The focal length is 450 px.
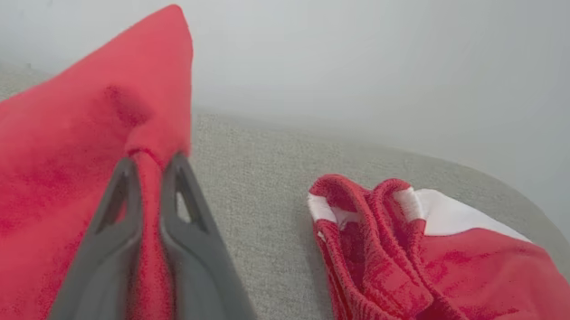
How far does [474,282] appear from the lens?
26.9 centimetres

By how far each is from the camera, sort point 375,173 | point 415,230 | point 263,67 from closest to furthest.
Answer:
point 415,230 → point 375,173 → point 263,67

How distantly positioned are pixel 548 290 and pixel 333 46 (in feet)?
0.943

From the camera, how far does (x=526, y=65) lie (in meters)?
0.513

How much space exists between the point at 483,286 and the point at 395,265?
0.274ft

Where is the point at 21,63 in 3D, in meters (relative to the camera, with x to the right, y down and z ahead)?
(-0.299, -0.113, 0.456)

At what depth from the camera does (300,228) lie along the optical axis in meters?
0.286

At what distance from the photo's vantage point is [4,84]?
0.995 feet

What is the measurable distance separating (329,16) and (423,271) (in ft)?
0.996

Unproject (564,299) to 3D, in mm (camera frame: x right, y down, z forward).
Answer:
(152, 78, 290)

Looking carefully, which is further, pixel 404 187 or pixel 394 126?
pixel 394 126

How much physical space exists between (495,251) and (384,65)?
25.9cm

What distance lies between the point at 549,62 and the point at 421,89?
0.120 metres

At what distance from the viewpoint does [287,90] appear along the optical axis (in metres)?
0.508

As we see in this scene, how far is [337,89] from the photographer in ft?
1.678

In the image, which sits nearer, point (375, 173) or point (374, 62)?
point (375, 173)

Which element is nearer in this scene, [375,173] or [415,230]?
[415,230]

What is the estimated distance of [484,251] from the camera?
0.285 metres

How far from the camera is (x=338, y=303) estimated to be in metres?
0.244

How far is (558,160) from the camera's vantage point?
1.923 ft

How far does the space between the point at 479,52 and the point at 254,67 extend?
222 mm

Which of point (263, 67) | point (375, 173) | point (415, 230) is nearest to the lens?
point (415, 230)

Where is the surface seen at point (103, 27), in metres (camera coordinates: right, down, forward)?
(-0.191, -0.144, 0.444)
